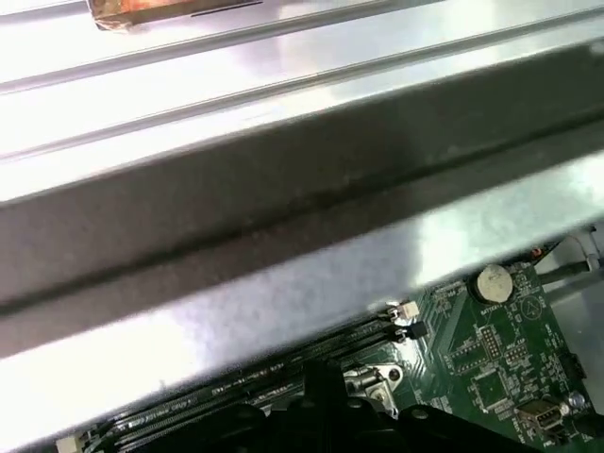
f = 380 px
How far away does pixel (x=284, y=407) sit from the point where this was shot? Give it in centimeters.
16.8 centimeters

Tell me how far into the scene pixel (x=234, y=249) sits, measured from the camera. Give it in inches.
1.2 inches

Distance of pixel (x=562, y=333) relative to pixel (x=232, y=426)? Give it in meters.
0.191 meters

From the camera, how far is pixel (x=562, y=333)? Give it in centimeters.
19.8 centimeters

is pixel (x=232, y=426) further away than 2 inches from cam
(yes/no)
yes

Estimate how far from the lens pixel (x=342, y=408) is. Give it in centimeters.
10.7 centimeters

